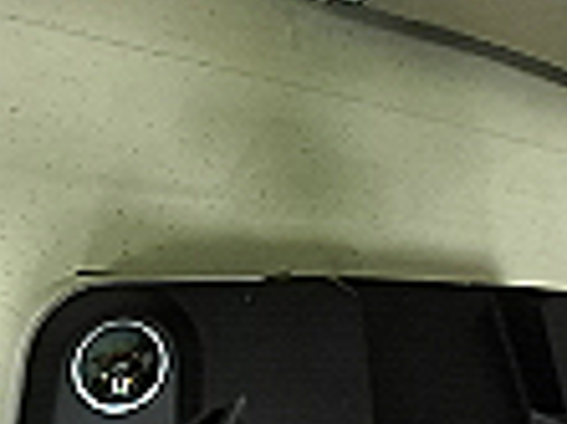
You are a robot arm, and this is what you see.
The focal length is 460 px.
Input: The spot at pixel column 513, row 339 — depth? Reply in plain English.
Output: I'd estimate 434 mm.
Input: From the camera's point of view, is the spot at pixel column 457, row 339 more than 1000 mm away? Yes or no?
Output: no
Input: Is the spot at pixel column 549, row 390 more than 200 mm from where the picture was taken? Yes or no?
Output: yes
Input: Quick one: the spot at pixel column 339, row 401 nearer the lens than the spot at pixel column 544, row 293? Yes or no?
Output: yes
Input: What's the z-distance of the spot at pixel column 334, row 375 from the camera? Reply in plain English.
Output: Approximately 329 mm.
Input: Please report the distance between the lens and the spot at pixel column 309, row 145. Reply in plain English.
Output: 705 mm or so.
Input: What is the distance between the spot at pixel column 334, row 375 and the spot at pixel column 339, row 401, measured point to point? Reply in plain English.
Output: The distance is about 18 mm.
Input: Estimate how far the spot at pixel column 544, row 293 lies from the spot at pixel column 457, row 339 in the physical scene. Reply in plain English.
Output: 102 mm
